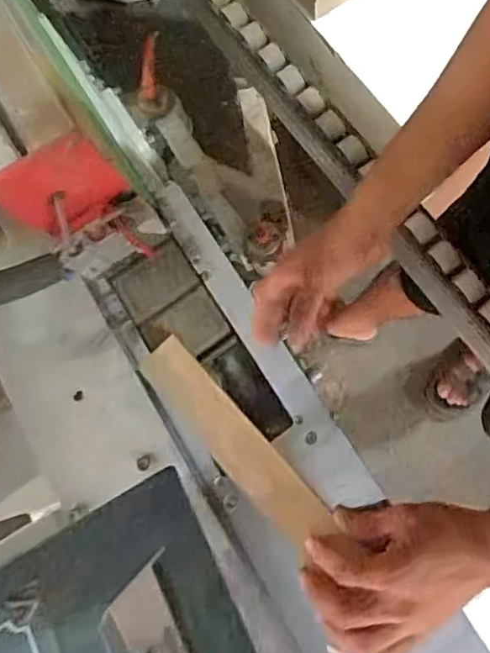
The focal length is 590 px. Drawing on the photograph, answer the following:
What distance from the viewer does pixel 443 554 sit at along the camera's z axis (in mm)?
527

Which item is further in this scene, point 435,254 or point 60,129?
point 435,254

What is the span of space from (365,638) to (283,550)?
4.14 inches

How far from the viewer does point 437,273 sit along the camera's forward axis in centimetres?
64.7

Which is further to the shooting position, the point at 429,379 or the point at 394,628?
the point at 429,379

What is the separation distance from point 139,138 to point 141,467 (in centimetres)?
50.4

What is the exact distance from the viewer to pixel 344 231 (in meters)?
0.54

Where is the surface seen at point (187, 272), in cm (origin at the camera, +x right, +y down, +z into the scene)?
(-5.8, -6.5, 67.2)

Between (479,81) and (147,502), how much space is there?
40.8cm

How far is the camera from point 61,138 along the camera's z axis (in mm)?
452

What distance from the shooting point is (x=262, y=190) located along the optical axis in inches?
33.88

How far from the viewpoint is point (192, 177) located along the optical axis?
0.87 metres

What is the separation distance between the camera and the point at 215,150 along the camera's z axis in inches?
35.10

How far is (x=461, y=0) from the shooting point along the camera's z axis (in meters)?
0.89

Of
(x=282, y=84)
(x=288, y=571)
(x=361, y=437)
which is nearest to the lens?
(x=288, y=571)

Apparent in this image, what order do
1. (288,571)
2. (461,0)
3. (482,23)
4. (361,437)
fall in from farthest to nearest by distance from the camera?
(361,437) > (461,0) > (288,571) > (482,23)

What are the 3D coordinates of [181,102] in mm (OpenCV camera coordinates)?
(-100, -353, 902)

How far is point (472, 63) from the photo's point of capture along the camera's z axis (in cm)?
46.2

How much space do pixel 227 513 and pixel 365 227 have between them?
0.30m

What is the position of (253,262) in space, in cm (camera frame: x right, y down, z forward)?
(1.5, -9.5, 84.0)

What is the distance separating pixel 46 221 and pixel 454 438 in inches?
46.28

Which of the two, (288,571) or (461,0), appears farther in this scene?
(461,0)

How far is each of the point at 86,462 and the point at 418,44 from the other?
803mm
